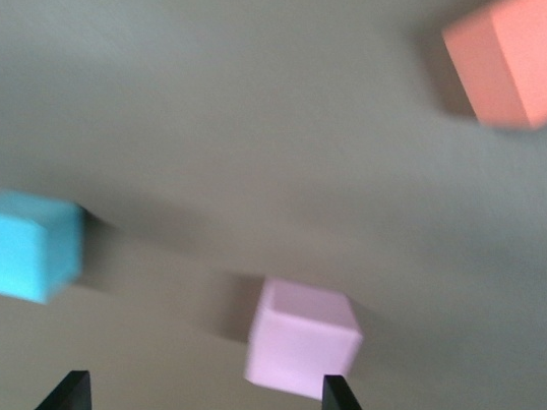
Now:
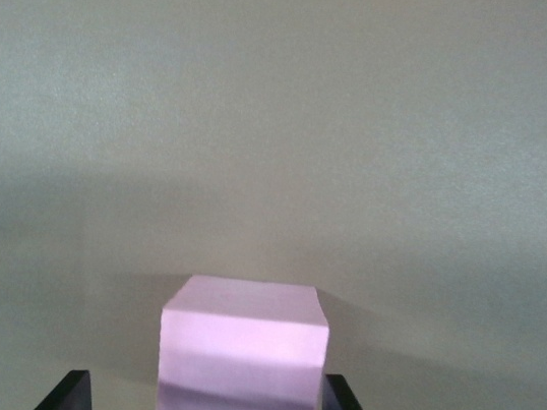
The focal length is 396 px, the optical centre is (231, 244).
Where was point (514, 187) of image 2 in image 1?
[479, 252]
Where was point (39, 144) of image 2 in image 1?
[175, 174]
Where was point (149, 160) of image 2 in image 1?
[252, 198]
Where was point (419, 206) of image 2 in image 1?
[419, 254]
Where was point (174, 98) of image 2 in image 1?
[276, 160]
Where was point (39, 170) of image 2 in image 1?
[173, 191]
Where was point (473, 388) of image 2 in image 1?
[426, 362]
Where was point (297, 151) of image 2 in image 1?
[350, 208]
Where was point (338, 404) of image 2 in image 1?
on the gripper
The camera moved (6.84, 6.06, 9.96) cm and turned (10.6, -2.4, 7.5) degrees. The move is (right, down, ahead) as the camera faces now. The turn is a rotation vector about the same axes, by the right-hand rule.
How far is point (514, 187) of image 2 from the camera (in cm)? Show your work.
Match in image 1: (479, 252)
Lens distortion: small
Without the rotation = (479, 252) rotated by (-10.6, 2.4, -7.5) degrees = (510, 292)
Disparity in y = 292 − 187 = 105 px
Pixels from centre = 292 − 244 = 48 px
Depth = (focal length × move down − pixels from centre × move ahead) / disparity = (396 × 6.06 − 48 × 9.96) / 105 = (2399.76 − 478.08) / 105 = 1921.68 / 105 = 18.3 cm
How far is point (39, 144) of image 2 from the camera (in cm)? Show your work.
Match in image 1: (175, 174)
Lens distortion: small
Without the rotation = (175, 174) rotated by (-10.6, 2.4, -7.5) degrees = (189, 255)
Disparity in x = 189 − 39 = 150 px
Pixels from centre = 189 − 231 = -42 px
Depth = (focal length × move right − pixels from centre × move ahead) / disparity = (396 × 6.84 − (-42) × 9.96) / 150 = (2708.64 − (-418.32)) / 150 = 3126.96 / 150 = 20.8 cm
